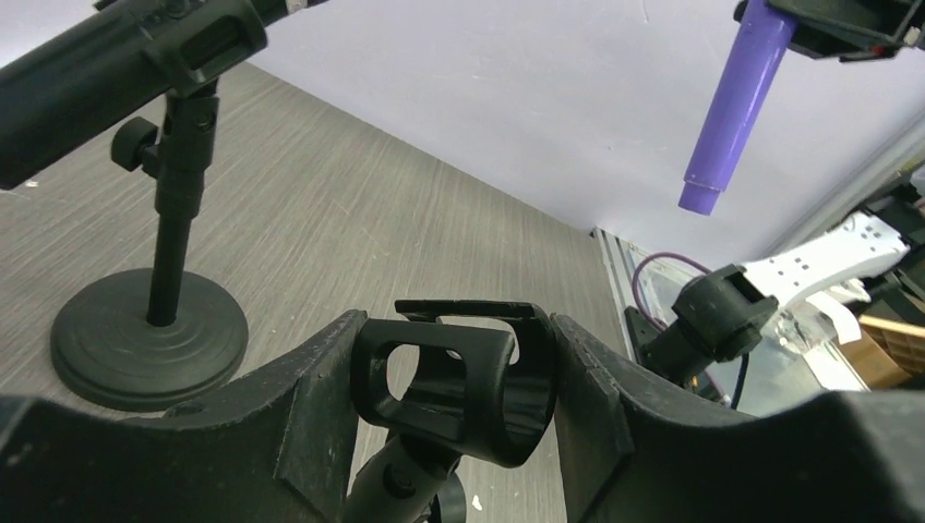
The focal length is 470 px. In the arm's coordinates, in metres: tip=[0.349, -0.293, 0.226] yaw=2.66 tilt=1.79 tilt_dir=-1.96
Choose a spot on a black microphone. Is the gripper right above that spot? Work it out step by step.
Black microphone: at (155, 46)
Spot straight below the gripper: below the image
Gap right in the image ~ -0.129 m
Gap up in the image ~ 0.078 m
Image right, in the arm's axes = (cos(yaw), sin(yaw)) = (cos(2.66), sin(2.66)) = (-0.886, 0.463)
Image up, in the arm's axes = (-sin(yaw), cos(yaw)) = (-0.463, -0.886)
Move = gap right * image right + gap up * image up = -0.129 * (-0.886, 0.463) + 0.078 * (-0.463, -0.886) = (0.078, -0.129) m
New position = tip + move = (0.349, -0.293) + (0.078, -0.129) = (0.427, -0.422) m
Length of the move = sqrt(0.078**2 + (-0.129)**2) = 0.151 m
Lined up (within 0.02 m)? 0.151 >= 0.02, so no
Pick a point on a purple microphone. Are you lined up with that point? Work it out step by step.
Purple microphone: at (766, 32)
Spot straight below the gripper: below the image
Gap right in the image ~ 0.172 m
Gap up in the image ~ 0.235 m
Image right, in the arm's axes = (cos(yaw), sin(yaw)) = (cos(2.66), sin(2.66)) = (-0.886, 0.463)
Image up, in the arm's axes = (-sin(yaw), cos(yaw)) = (-0.463, -0.886)
Move = gap right * image right + gap up * image up = 0.172 * (-0.886, 0.463) + 0.235 * (-0.463, -0.886) = (-0.261, -0.129) m
New position = tip + move = (0.349, -0.293) + (-0.261, -0.129) = (0.088, -0.422) m
Length of the move = sqrt((-0.261)**2 + (-0.129)**2) = 0.291 m
Lined up (within 0.02 m)? 0.291 >= 0.02, so no
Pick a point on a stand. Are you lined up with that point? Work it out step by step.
Stand: at (140, 359)
Spot straight below the gripper: below the image
Gap right in the image ~ -0.133 m
Gap up in the image ~ 0.086 m
Image right, in the arm's axes = (cos(yaw), sin(yaw)) = (cos(2.66), sin(2.66)) = (-0.886, 0.463)
Image up, in the arm's axes = (-sin(yaw), cos(yaw)) = (-0.463, -0.886)
Move = gap right * image right + gap up * image up = -0.133 * (-0.886, 0.463) + 0.086 * (-0.463, -0.886) = (0.078, -0.138) m
New position = tip + move = (0.349, -0.293) + (0.078, -0.138) = (0.427, -0.431) m
Length of the move = sqrt(0.078**2 + (-0.138)**2) = 0.159 m
Lined up (within 0.02 m)? 0.159 >= 0.02, so no
